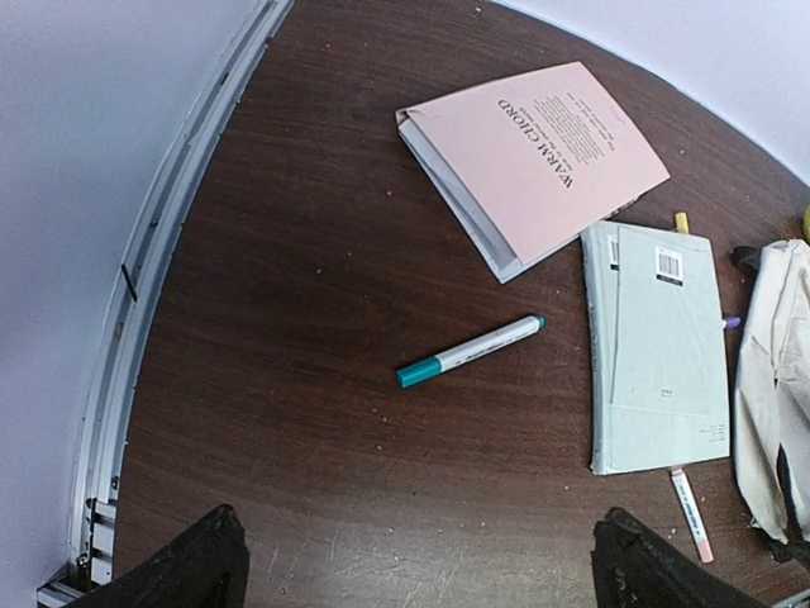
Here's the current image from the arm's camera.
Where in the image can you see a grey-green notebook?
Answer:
[658, 348]
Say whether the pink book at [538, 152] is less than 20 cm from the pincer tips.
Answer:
No
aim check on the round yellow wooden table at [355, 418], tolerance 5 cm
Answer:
Not visible
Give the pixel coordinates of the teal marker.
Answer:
[468, 352]
